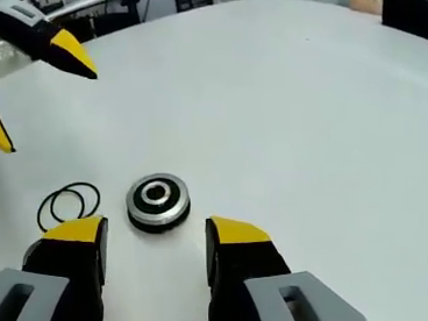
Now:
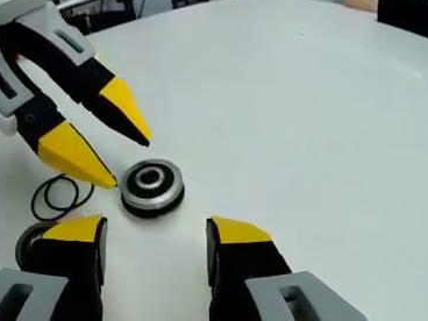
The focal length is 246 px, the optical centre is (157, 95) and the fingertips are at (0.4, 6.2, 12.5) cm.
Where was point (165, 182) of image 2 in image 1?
[171, 197]
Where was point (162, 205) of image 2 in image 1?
[168, 221]
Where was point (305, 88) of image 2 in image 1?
[311, 96]
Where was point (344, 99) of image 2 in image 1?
[350, 107]
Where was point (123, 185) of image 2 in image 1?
[129, 200]
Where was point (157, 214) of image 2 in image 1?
[163, 229]
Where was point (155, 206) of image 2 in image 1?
[161, 222]
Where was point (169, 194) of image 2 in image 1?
[175, 210]
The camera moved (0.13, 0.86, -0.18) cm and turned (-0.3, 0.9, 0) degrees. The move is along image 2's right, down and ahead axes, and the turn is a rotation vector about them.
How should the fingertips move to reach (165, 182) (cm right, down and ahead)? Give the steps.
In image 1: (171, 197)
Lens distortion: too large to triangulate
Depth by eye ≈ 15.1 cm
Right of the camera ≈ 0.6 cm
Down from the camera ≈ 5.5 cm
Offset = (right, down, depth) - fingertips = (0.6, 5.5, 15.1) - (0.4, 6.2, 12.5) = (0.2, -0.7, 2.6) cm
Between the fingers? no
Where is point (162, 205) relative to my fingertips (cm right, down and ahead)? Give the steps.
In image 1: (168, 221)
Lens distortion: too large to triangulate
Depth by eye ≈ 14.0 cm
Right of the camera ≈ 0.3 cm
Down from the camera ≈ 6.7 cm
Offset = (right, down, depth) - fingertips = (0.3, 6.7, 14.0) - (0.4, 6.2, 12.5) = (-0.1, 0.5, 1.5) cm
Between the fingers? maybe
